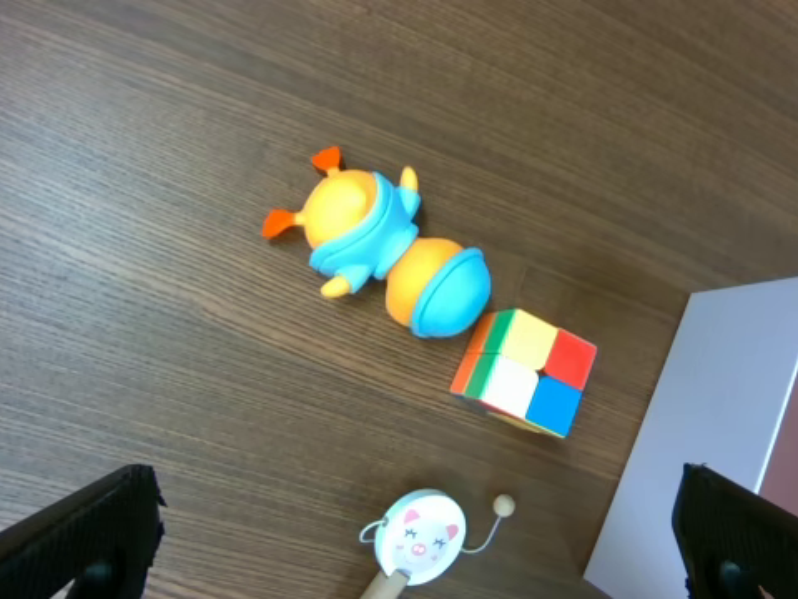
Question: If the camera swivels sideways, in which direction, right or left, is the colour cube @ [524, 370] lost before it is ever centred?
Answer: left

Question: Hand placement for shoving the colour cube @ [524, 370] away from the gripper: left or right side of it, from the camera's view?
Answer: left

